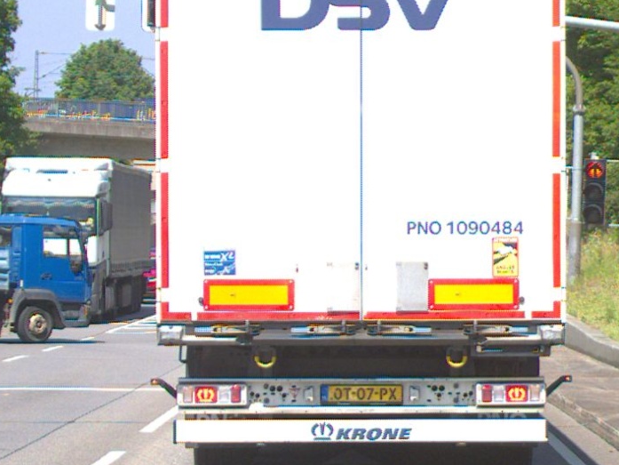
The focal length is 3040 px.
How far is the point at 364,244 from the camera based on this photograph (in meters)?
19.1

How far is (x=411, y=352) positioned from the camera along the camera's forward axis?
875 inches

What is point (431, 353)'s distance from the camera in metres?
22.2

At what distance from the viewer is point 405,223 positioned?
751 inches

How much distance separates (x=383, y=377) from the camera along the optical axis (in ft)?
68.0

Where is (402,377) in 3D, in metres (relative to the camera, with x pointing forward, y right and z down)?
(20.70, 0.63, 0.98)

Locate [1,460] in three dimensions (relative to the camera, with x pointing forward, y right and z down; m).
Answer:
(23.48, -2.37, 1.74)

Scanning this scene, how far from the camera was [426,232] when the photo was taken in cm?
1880

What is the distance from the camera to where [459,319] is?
738 inches

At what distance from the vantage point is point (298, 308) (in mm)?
18785

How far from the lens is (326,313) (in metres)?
18.7
